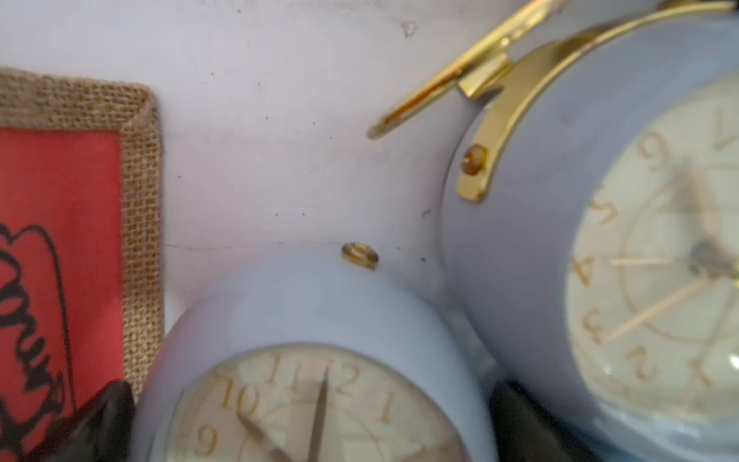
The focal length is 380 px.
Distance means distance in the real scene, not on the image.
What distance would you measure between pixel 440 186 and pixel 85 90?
10.1cm

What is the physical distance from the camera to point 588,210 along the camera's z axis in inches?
3.00

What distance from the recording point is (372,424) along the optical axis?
0.084 m

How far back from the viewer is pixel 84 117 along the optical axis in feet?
0.280

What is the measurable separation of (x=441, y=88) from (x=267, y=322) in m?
0.077

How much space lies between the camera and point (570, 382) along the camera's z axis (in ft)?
0.276

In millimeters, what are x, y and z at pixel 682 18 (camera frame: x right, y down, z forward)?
(55, -36, 75)

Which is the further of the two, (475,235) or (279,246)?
(279,246)

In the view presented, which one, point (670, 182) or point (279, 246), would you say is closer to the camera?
point (670, 182)

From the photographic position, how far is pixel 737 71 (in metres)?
0.072

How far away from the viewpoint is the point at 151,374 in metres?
0.084

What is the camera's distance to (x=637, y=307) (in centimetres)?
8.2

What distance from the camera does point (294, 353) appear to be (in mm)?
78

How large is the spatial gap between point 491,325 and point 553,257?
0.94 inches

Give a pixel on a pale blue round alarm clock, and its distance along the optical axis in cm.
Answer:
[307, 452], 8.4 cm

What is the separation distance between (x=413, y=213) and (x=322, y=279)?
0.041m

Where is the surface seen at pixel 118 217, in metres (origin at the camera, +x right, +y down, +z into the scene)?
(-0.075, -0.003, 0.103)
